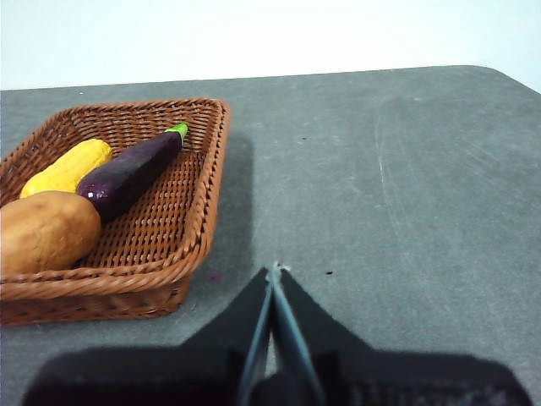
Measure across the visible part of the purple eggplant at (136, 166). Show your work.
True size ≈ 4.0 cm
Opposite edges: (126, 150), (149, 186)
Size in the image = √((149 - 126)² + (186 - 150)²) = 43 px
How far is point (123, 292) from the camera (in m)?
0.211
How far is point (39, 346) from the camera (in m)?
0.250
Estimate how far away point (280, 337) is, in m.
0.108
